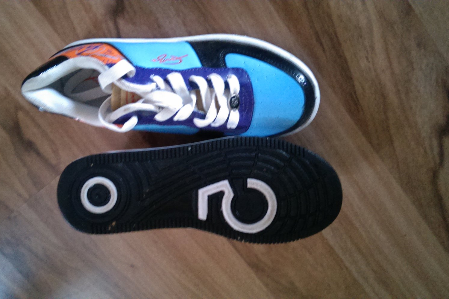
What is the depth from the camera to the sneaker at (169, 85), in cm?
37.9
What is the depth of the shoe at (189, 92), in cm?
37.9
